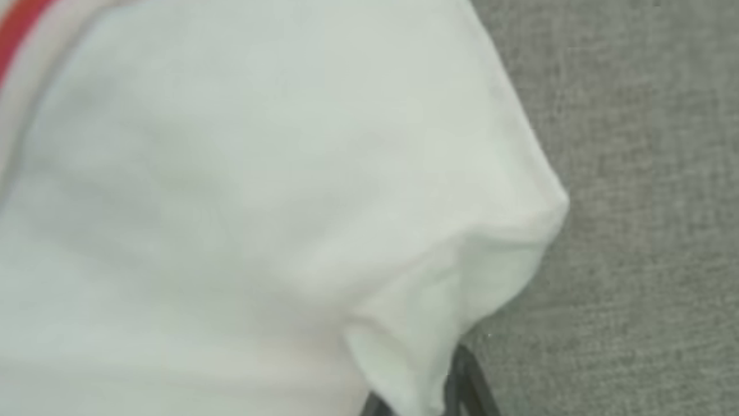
The camera is separated from the spot at (133, 19) by 10.9 cm.
The real-world distance between the spot at (38, 67) and the white sleeve at pixel (165, 291) is approximately 4.1 cm.
The white sleeve at pixel (165, 291) lies at roughly 10.5 cm from the camera.
Measured from the camera, the spot at (134, 218) is 10.6 cm away.
